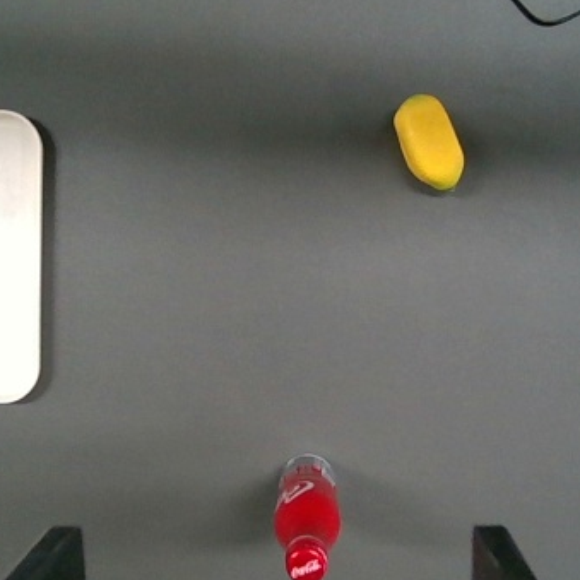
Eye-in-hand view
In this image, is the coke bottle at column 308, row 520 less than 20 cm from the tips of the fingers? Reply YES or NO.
NO
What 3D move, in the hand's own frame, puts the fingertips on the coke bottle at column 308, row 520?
0.5 cm right, 14.0 cm down and 31.0 cm forward
